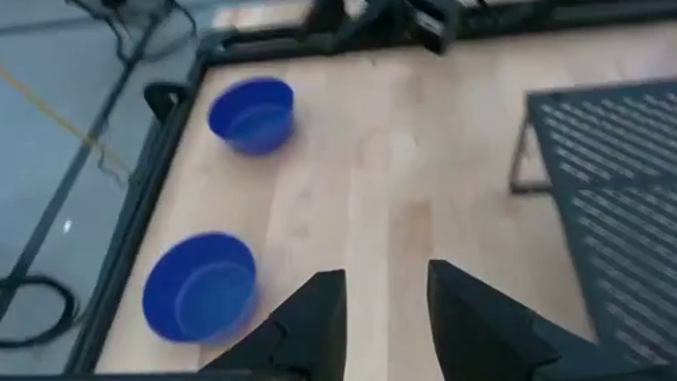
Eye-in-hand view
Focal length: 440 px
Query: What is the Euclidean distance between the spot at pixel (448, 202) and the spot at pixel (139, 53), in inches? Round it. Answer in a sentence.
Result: My estimate is 100in.
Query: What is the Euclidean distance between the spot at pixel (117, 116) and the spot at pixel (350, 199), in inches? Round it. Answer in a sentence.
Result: My estimate is 82in.
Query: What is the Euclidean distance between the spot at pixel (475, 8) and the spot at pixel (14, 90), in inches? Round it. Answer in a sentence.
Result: My estimate is 112in.
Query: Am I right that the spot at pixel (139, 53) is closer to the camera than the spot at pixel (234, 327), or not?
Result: nope
